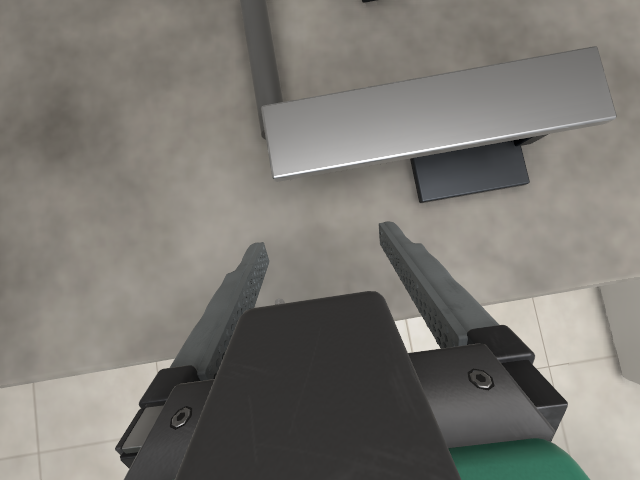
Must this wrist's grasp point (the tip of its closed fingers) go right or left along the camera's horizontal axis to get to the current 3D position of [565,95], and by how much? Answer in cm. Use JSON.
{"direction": "right", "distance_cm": 15.3}

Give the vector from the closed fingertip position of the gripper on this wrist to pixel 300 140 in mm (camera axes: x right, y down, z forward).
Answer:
(-14, -65, -19)

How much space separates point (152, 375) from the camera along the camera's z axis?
1.11 m

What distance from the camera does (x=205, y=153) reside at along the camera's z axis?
9.03 inches

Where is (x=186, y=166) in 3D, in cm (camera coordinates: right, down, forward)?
(-13.0, -7.2, 22.9)

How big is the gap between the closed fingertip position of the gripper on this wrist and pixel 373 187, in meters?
0.09

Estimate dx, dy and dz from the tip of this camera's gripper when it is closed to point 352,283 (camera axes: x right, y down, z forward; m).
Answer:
(0.028, 0.038, 0.049)

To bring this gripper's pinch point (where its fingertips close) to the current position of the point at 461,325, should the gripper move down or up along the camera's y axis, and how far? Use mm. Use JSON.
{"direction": "down", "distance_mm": 26}

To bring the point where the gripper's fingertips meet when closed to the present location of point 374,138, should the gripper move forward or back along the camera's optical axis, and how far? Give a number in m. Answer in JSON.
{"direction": "back", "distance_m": 0.020}

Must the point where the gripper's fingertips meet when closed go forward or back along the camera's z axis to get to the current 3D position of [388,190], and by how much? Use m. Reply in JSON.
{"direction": "forward", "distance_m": 0.054}

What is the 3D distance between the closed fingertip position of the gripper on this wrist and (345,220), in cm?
6.1

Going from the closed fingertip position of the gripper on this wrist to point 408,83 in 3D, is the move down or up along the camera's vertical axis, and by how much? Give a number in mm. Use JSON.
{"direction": "up", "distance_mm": 102}

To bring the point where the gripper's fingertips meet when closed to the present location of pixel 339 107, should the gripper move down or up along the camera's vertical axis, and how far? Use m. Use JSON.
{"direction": "up", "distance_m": 0.087}

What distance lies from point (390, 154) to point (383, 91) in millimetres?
42

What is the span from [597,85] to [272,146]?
208mm

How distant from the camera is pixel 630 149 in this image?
0.725 feet

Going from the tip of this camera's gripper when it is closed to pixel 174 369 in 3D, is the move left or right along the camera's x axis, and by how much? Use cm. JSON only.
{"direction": "left", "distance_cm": 4.8}

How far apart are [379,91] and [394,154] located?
4.3 centimetres

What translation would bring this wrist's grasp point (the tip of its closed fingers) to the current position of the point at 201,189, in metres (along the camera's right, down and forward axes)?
(-0.116, -0.051, 0.058)

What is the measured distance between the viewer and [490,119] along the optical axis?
0.485 feet
